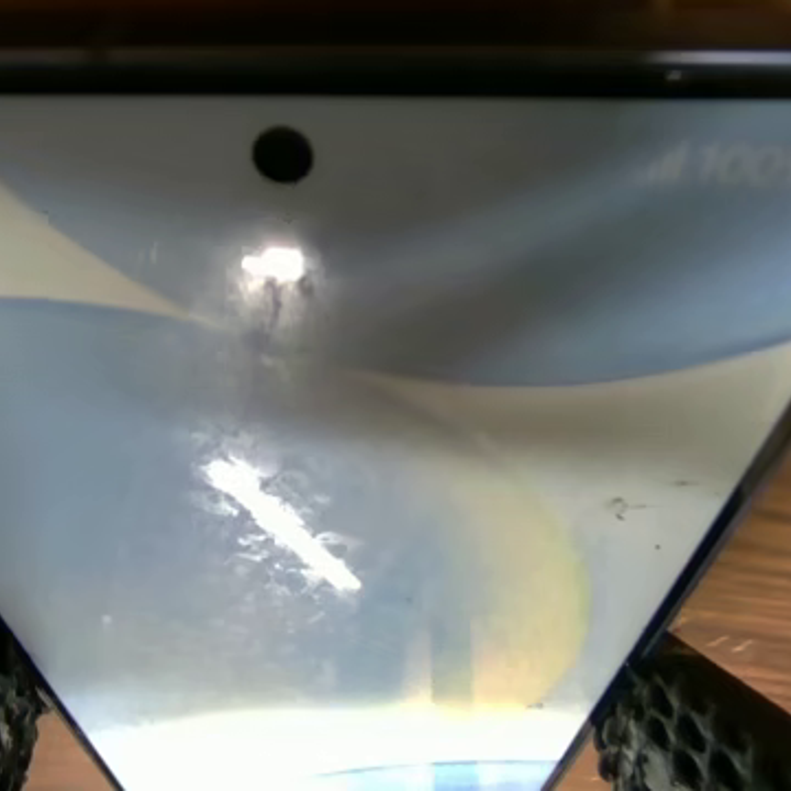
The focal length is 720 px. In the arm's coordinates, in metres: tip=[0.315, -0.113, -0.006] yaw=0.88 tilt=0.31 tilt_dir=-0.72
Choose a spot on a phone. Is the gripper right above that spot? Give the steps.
Phone: pixel (321, 339)
Going straight down, the gripper lands at: (323, 649)
Offset right in the image: about -0.001 m
Offset up in the image: about 0.053 m
Image right, in the arm's axes = (cos(yaw), sin(yaw)) = (cos(0.88), sin(0.88)) = (0.637, 0.771)
Image up, in the arm's axes = (-sin(yaw), cos(yaw)) = (-0.771, 0.637)
Move = offset right * image right + offset up * image up = -0.001 * (0.637, 0.771) + 0.053 * (-0.771, 0.637) = (-0.041, 0.033) m
Target = tip + move = (0.315, -0.113) + (-0.041, 0.033) = (0.274, -0.080) m
Length of the move = sqrt((-0.041)^2 + 0.033^2) = 0.053 m
Lined up (within 0.02 m)? 0.053 >= 0.02, so no
